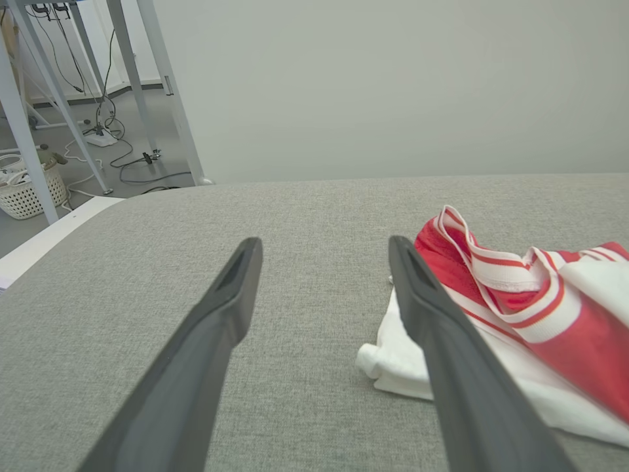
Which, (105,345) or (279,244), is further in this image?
(279,244)

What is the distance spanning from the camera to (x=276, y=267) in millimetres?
264

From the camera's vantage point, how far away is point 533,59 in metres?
0.473

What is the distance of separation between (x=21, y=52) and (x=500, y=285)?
3.076m

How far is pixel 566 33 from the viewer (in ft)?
1.459

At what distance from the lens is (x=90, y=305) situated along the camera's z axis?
10.03 inches

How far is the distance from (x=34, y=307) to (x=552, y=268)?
388mm

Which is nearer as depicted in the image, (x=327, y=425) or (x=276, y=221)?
(x=327, y=425)

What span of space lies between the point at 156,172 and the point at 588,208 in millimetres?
1432

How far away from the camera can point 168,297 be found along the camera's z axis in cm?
25.1

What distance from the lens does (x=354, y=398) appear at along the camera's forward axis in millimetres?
177

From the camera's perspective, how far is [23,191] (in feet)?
3.448

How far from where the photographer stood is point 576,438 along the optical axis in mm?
153

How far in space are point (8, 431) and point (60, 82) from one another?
9.071ft

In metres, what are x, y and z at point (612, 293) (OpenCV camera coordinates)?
(0.155, 0.030, 0.163)

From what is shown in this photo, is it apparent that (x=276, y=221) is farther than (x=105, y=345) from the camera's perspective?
Yes

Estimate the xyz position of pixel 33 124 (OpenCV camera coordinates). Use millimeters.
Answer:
(-1884, -743, 2034)

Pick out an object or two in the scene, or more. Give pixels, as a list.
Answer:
- white slatted basket (27, 194)
